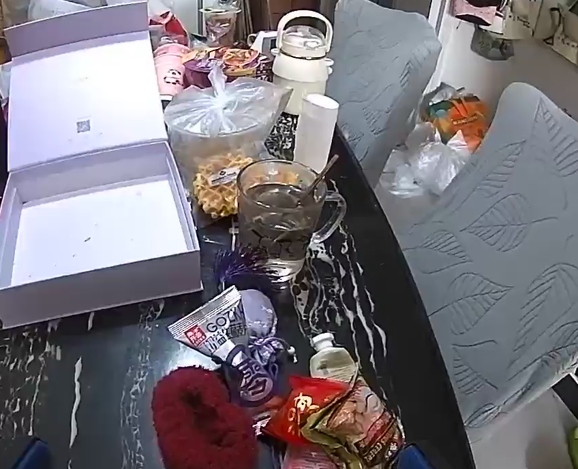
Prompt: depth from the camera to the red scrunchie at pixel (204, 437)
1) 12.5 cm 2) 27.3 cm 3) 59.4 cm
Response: 2)

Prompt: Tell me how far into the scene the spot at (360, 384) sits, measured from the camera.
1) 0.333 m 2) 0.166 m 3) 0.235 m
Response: 1)

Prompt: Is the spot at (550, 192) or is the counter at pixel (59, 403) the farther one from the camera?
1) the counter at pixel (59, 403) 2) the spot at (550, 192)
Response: 2)

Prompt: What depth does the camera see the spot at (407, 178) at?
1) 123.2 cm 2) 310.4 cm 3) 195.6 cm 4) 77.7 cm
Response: 3)

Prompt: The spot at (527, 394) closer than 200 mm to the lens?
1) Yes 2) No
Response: 2)

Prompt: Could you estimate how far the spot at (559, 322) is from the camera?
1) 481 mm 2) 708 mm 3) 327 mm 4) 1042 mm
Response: 1)

